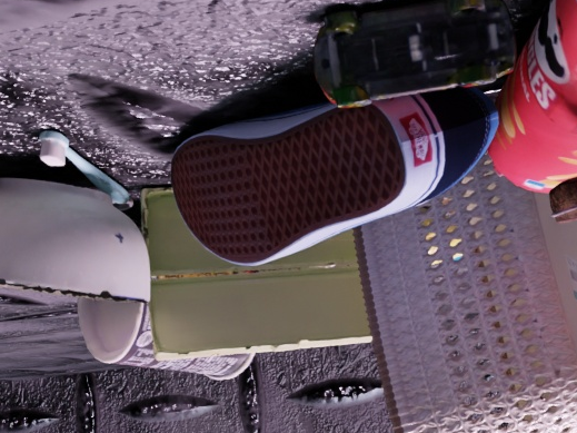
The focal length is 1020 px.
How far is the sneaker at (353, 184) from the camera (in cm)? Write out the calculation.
Edge pixels: (173, 197), (497, 129)
True size across the line of sight ≈ 18.9 cm
Size in the image = √((497 − 173)² + (197 − 129)²) = 331 px
Depth = focal length × true size / size in the image = 1020 × 18.9 / 331 = 58.2 cm
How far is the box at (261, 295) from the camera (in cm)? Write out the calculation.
Edge pixels: (151, 274), (359, 274)
True size across the line of sight ≈ 15.5 cm
Size in the image = 359 − 151 = 208 px
Depth = focal length × true size / size in the image = 1020 × 15.5 / 208 = 76.0 cm
